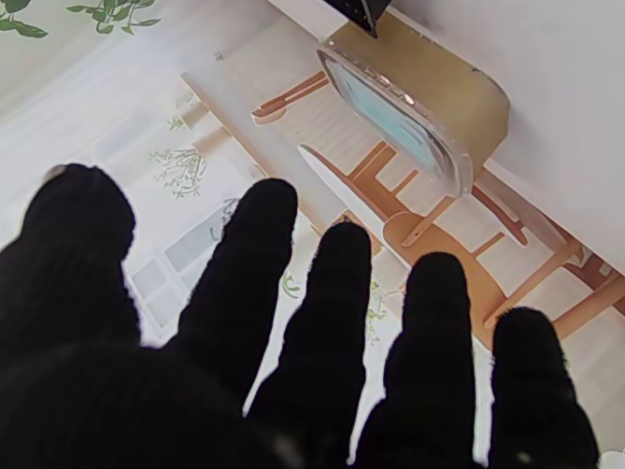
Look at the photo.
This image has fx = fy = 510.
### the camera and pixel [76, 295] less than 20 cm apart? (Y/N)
Y.

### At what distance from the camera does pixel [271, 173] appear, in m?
0.657 m.

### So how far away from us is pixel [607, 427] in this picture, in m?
0.521 m.

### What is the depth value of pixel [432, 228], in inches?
23.5 in.

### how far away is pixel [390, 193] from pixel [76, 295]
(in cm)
56.6 cm.

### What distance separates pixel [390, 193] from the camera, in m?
0.618 m.

